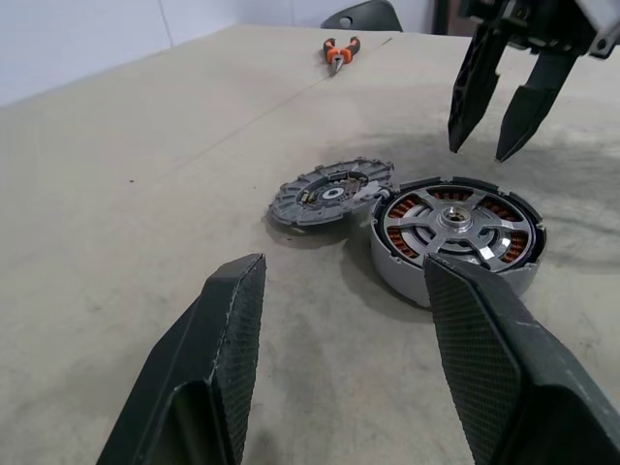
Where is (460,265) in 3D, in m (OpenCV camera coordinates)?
(0.035, 0.008, 0.091)

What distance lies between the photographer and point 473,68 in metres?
0.234

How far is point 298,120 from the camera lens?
0.421 metres

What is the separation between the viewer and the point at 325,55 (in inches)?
23.24

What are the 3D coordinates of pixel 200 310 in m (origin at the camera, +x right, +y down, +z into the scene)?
(-0.022, 0.015, 0.073)

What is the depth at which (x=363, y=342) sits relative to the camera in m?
0.195

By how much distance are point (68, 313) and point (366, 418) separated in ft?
0.613

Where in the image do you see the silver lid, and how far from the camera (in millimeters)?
(455, 225), 211 millimeters

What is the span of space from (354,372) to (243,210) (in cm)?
15.8

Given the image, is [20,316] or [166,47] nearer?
[20,316]

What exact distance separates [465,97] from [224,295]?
0.726ft

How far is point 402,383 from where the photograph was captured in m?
0.176

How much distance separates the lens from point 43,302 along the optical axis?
0.239 metres

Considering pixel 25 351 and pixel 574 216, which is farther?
pixel 574 216

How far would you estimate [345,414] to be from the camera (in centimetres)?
16.7

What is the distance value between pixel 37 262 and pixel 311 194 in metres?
0.205

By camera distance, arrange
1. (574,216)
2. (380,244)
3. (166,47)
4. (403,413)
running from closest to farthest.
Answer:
(403,413), (380,244), (574,216), (166,47)

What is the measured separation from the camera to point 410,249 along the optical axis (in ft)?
0.677
